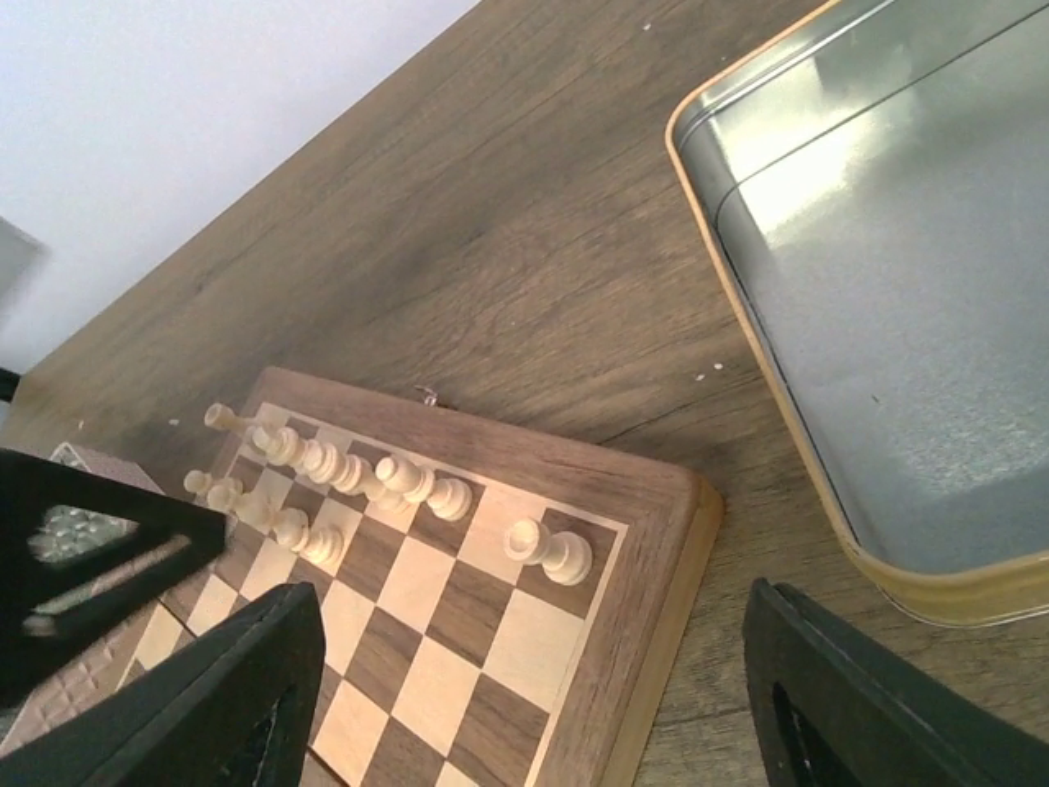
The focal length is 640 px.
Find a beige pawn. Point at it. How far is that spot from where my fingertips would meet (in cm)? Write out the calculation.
Where the fingertips would meet: pixel (531, 624), depth: about 9.5 cm
Beige pawn: pixel (402, 476), depth: about 22.6 cm
Ahead = object depth - fingertip depth = 22.6 - 9.5 = 13.1 cm
Right of the fingertips: about -4.4 cm
Down from the fingertips: about -0.5 cm
Distance = sqrt(ahead^2 + right^2 + down^2) = sqrt(13.1^2 + (-4.4)^2 + (-0.5)^2) = 13.8 cm
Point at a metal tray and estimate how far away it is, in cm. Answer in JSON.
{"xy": [861, 164], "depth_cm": 24.0}
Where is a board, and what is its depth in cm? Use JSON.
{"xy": [476, 671], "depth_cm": 21.8}
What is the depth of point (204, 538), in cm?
21.5
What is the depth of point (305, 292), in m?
0.452
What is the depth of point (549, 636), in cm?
20.8
